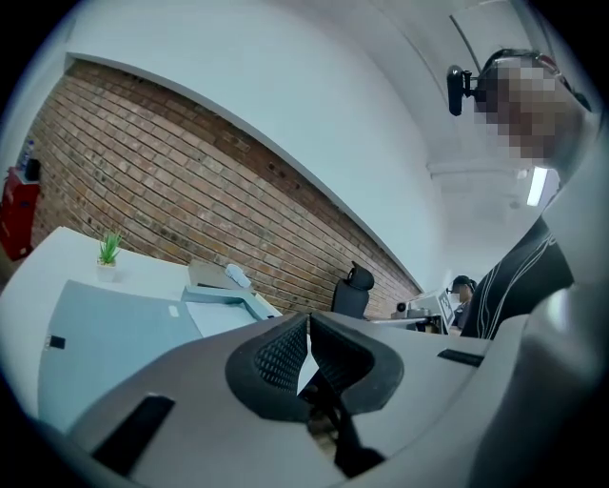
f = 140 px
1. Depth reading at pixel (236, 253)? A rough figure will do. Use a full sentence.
The distance from the camera to pixel (236, 253) is 0.72 m.
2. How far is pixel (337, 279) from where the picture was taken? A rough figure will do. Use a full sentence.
Pixel (337, 279) lies at roughly 1.10 m from the camera.
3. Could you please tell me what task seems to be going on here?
The gripper seems to be holding a small, pale, pointed object above a dark surface, though the purpose isn't clear.
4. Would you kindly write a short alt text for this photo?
Fisheye view from a gripper in an office with a brick wall, white desks and a person wearing a head-mounted device.
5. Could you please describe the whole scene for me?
This is a tilted wide-angle view of an office, with a brick wall below a white upper wall. A small potted plant stands on a white desk at the left, and a dark office chair is farther back. A person with a blurred face and a head-mounted device is at the right, while the gripper fills the bottom of the view.
